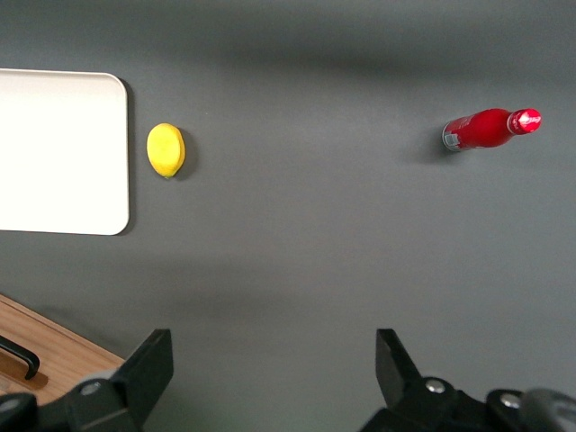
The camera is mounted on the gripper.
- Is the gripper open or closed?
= The gripper is open.
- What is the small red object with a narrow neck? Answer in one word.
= Bottle
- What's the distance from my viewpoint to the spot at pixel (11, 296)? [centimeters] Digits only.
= 62.2
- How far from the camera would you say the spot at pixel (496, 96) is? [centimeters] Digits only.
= 57.2
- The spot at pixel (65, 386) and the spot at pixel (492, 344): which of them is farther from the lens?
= spot at pixel (492, 344)
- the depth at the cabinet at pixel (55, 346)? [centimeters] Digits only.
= 58.0
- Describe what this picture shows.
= A black gripper is over a grey surface with a white tray, a yellow lemon, a red bottle, and part of a wooden piece with a black handle.
